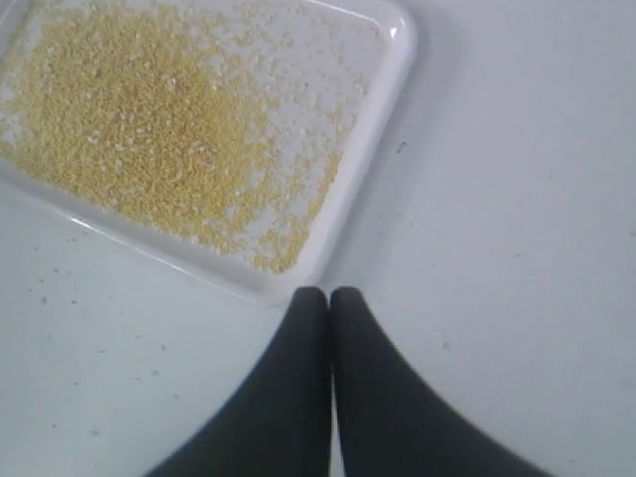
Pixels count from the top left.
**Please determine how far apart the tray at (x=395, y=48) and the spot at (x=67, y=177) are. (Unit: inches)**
around 8.1 in

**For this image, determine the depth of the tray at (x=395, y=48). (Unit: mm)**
around 333 mm

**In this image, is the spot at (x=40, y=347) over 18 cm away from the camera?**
yes

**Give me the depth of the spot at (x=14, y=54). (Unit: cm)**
around 35.8 cm

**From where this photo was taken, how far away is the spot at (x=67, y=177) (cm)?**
around 34.0 cm

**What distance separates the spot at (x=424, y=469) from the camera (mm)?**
around 66 mm

